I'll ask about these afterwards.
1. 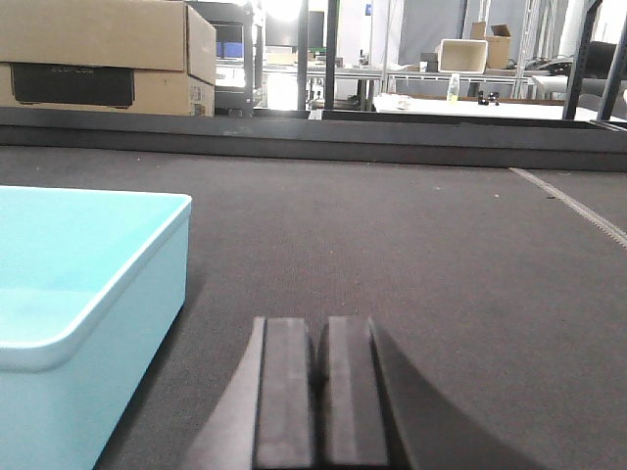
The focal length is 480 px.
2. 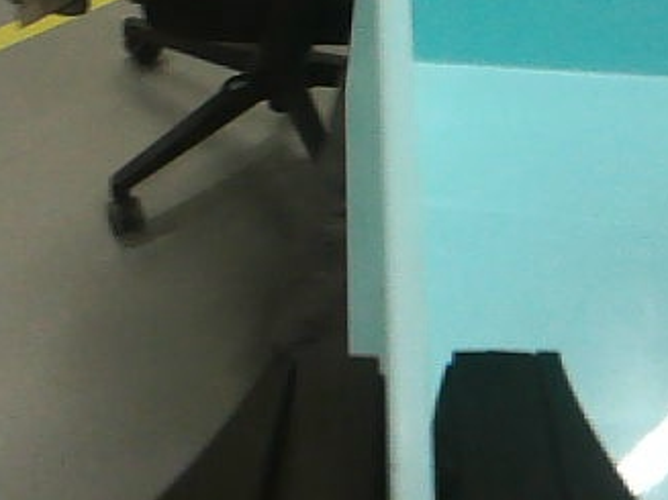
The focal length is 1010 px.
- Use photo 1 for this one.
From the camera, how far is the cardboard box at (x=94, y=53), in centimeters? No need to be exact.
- 94 cm
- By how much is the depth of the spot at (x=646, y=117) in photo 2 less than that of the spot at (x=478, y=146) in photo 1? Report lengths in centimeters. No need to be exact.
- 73 cm
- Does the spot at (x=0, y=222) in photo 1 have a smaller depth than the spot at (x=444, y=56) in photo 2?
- no
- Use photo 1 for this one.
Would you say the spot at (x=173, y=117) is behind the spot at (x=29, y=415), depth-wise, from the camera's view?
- yes
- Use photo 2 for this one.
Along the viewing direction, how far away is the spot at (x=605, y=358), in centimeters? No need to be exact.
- 22 cm
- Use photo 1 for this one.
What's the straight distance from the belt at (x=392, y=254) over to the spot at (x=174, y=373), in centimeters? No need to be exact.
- 29 cm
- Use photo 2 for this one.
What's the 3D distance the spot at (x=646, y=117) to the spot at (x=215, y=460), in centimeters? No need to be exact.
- 18 cm
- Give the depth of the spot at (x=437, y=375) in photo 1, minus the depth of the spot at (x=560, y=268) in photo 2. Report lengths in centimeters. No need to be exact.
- 13 cm
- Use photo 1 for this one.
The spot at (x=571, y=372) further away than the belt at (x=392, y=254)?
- no
